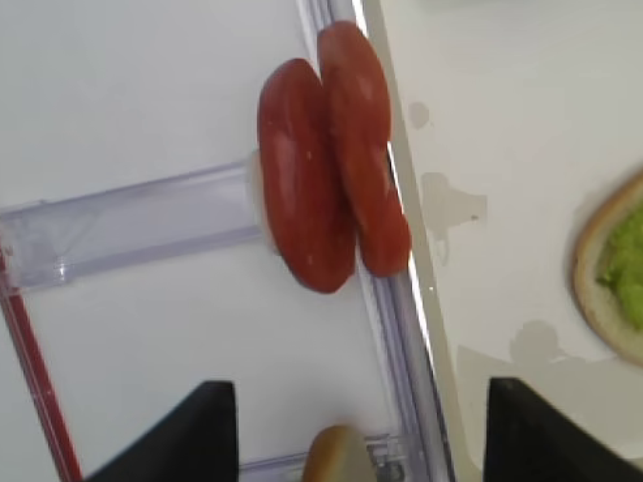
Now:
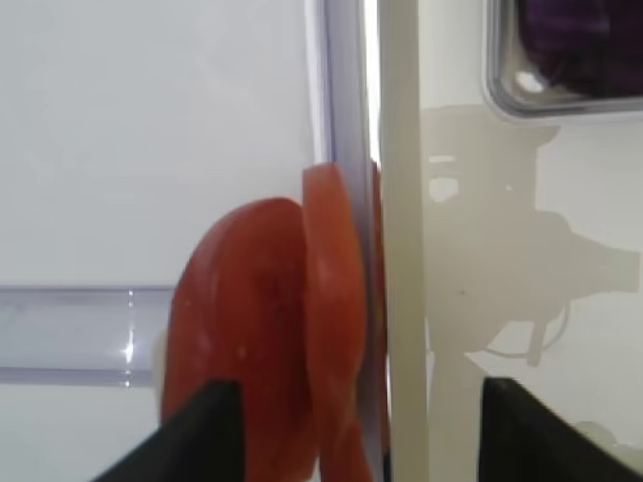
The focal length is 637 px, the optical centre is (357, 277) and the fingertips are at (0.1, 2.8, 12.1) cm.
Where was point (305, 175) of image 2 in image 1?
[326, 33]
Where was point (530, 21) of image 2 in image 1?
out of view
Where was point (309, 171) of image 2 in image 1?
[330, 28]
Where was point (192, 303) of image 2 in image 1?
[272, 122]
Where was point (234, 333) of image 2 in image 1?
[304, 138]
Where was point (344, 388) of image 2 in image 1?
[383, 159]
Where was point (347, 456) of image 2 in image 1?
[390, 209]
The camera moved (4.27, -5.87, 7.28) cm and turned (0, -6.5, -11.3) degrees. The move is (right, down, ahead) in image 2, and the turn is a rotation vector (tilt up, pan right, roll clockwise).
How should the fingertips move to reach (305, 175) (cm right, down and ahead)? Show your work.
In image 1: (326, 33)
Lens distortion: small
With the camera's turn undone = (326, 33) rotated by (0, 6.5, 11.3) degrees = (447, 38)
Parallax in x = 447 − 305 = 142 px
Pixels from centre = 447 − 357 = 90 px
Depth = (focal length × move right − pixels from centre × move ahead) ÷ parallax = (637 × 4.27 − 90 × 7.28) ÷ 142 = (2719.99 − 655.2) ÷ 142 = 2064.79 ÷ 142 = 14.5 cm
Right of the camera = (x − centre x) × depth ÷ focal length = (305 − 357) × 14.5 ÷ 637 = -1.2 cm
Down from the camera = (y − centre y) × depth ÷ focal length = (175 − 277) × 14.5 ÷ 637 = -2.3 cm
From the fingertips = (right, down, depth) − fingertips = (-1.2, -2.3, 14.5) − (0.1, 2.8, 12.1) = (-1.3, -5.1, 2.4) cm
Between the fingers? no
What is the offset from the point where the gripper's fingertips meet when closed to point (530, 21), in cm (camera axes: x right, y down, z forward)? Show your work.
In image 1: out of view, so can't triangulate
Depth by eye ≈ 13.4 cm
Right of the camera = (x − centre x) × depth ÷ focal length = (530 − 357) × 13.4 ÷ 637 = 3.6 cm
Down from the camera = (y − centre y) × depth ÷ focal length = (21 − 277) × 13.4 ÷ 637 = -5.4 cm
From the fingertips = (right, down, depth) − fingertips = (3.6, -5.4, 13.4) − (0.1, 2.8, 12.1) = (3.5, -8.2, 1.3) cm
Between the fingers? no
